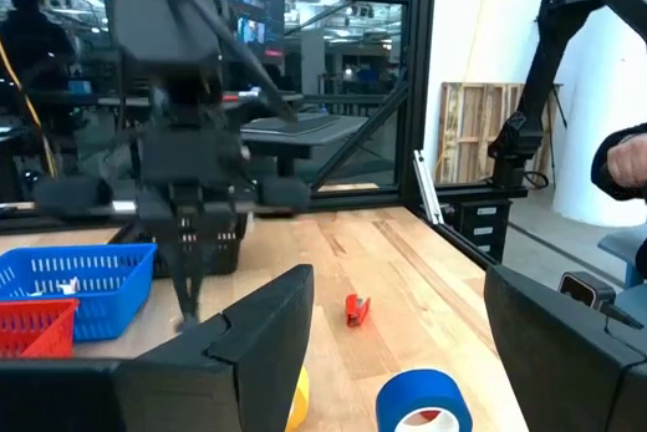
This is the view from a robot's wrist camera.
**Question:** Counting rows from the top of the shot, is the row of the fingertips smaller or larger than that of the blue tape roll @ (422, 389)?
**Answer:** Smaller

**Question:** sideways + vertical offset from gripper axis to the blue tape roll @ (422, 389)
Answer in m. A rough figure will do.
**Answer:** Right: 0.03m and down: 0.14m

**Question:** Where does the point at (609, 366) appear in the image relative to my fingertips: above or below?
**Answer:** Below

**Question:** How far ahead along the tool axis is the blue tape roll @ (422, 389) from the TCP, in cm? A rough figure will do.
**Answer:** 11cm

